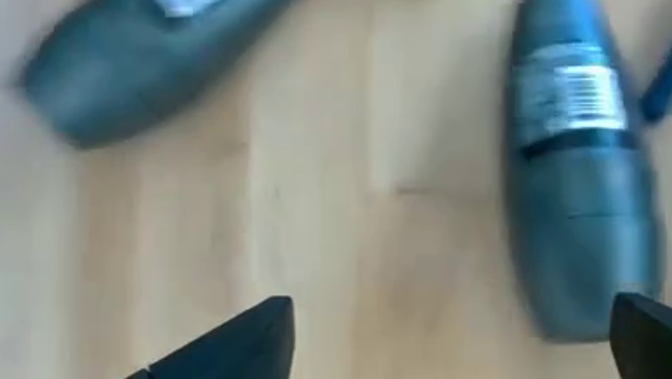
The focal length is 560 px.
Given the spot at (608, 218) and the spot at (372, 362), the farther one from the lens is the spot at (372, 362).
The spot at (492, 197) lies at roughly 189 millimeters from the camera.
Of the two, the grey oval bottle at (580, 155) and the spot at (280, 157), the one nearest the camera is the grey oval bottle at (580, 155).
The spot at (625, 139) sits 150 millimeters from the camera.
Between the spot at (85, 214) and the spot at (605, 263), the object deeper in the scene is the spot at (85, 214).
The distance separating the grey oval bottle at (580, 155) and the spot at (280, 157) is roughly 108 millimeters.
